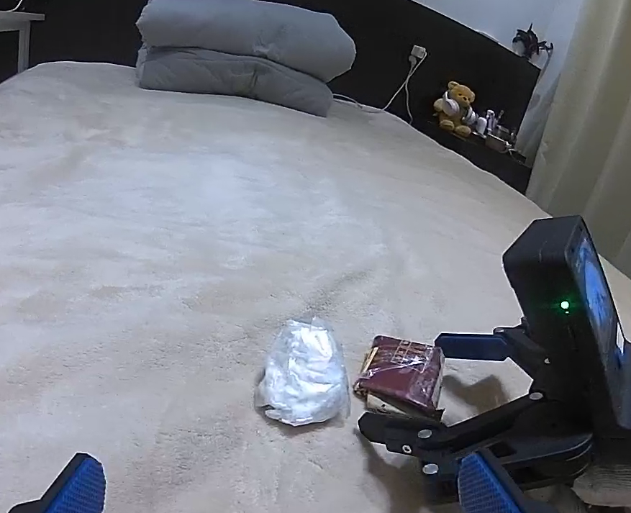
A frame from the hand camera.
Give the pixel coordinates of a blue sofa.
I can't see the blue sofa here.
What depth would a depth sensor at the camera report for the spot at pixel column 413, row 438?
20cm
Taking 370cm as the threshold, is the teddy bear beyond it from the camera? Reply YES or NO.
NO
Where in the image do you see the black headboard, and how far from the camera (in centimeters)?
column 426, row 21, 184cm
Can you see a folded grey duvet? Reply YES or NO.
YES
